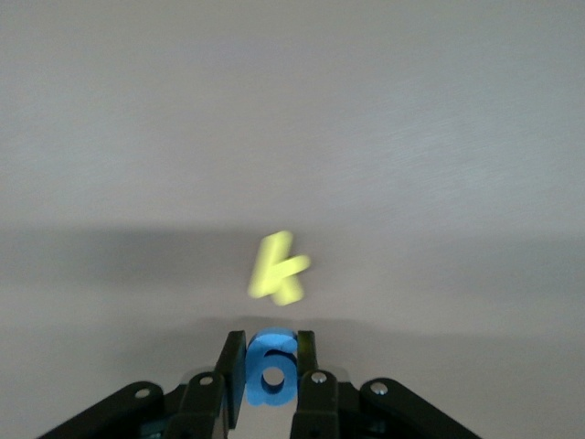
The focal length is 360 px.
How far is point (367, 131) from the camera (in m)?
0.184
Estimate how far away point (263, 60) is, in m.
0.183
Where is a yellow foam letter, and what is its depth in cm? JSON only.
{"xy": [279, 267], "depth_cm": 17.7}
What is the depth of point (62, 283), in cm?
18.9
